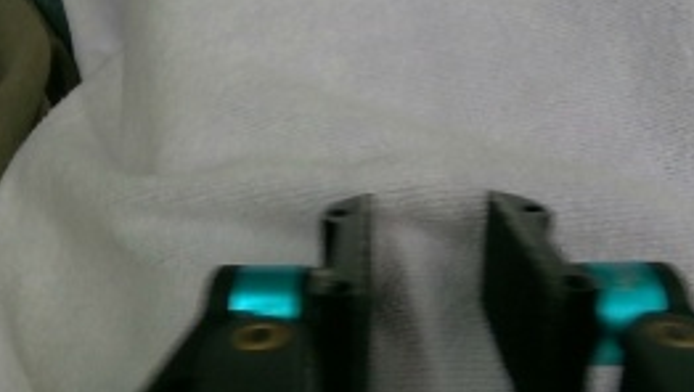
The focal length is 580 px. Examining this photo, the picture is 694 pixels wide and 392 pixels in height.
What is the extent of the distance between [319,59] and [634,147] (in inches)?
3.27

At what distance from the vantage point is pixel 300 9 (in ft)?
0.539

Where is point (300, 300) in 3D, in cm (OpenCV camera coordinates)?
(-0.6, 1.5, 8.0)

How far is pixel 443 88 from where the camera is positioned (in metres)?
0.151

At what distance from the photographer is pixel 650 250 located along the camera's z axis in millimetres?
115

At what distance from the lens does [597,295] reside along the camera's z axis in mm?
76

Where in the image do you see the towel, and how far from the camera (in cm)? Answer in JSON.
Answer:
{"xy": [552, 64], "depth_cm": 15.0}

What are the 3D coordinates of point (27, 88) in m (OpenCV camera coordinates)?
(-0.128, -0.043, 0.238)

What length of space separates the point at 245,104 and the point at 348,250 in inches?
2.87

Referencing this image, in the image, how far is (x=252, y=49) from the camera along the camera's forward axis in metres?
0.157

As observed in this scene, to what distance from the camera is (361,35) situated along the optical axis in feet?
0.533

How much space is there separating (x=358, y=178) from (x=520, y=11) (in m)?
0.072

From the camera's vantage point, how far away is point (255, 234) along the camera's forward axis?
13.3 cm

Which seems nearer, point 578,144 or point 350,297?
point 350,297

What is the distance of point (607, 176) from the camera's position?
0.417 feet

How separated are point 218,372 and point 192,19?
121 mm

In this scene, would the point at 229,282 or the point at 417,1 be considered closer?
the point at 229,282

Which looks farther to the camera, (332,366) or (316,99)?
(316,99)
